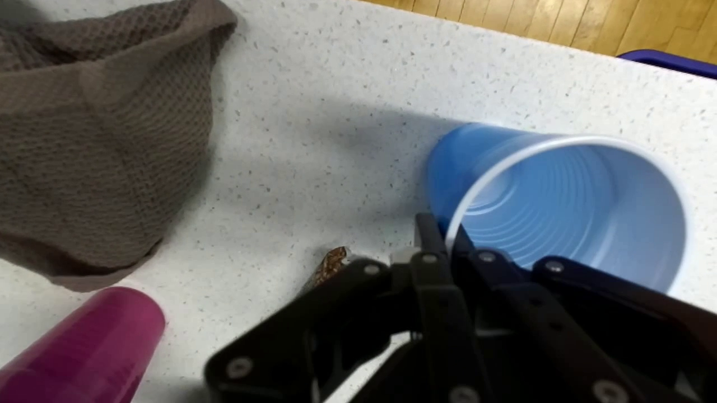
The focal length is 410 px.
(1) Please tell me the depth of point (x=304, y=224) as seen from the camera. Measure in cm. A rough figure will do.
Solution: 28 centimeters.
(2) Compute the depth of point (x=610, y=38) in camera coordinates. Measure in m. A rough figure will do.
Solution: 1.07 meters.
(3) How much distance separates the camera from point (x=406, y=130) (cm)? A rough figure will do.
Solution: 25 centimeters.
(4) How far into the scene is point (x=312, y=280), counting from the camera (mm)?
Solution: 280 millimeters.
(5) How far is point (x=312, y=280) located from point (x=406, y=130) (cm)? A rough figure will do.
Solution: 12 centimeters.
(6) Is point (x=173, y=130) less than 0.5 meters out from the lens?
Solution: Yes.
